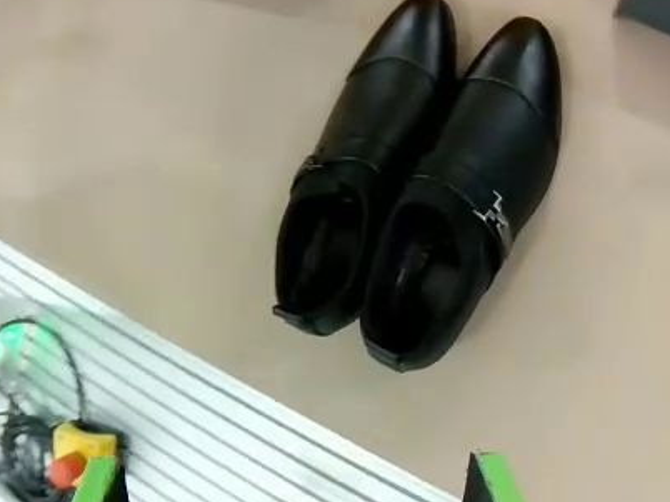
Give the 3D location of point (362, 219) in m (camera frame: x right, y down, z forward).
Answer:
(0.018, -0.021, 0.392)

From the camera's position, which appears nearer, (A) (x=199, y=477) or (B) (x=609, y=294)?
(B) (x=609, y=294)

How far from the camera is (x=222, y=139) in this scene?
533 millimetres

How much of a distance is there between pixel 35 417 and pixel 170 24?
587mm

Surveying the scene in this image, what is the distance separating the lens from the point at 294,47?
509mm

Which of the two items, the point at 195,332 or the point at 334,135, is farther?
the point at 195,332

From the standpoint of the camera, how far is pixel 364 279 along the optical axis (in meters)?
0.401

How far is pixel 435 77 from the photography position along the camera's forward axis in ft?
1.392

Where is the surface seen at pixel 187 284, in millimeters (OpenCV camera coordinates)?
(-136, 30, 548)

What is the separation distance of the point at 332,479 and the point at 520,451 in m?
0.267

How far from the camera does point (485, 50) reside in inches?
16.30

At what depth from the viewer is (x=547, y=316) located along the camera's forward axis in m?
0.438

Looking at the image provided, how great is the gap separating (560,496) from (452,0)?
403mm

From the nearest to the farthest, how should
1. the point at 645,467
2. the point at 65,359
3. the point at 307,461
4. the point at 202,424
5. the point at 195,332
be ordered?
the point at 645,467 < the point at 195,332 < the point at 307,461 < the point at 202,424 < the point at 65,359

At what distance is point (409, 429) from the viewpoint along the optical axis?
1.557 ft

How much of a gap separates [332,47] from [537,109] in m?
0.186

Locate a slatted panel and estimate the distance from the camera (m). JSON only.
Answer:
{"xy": [244, 461], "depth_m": 0.684}

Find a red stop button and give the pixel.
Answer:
[75, 461]

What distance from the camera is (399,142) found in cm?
40.4
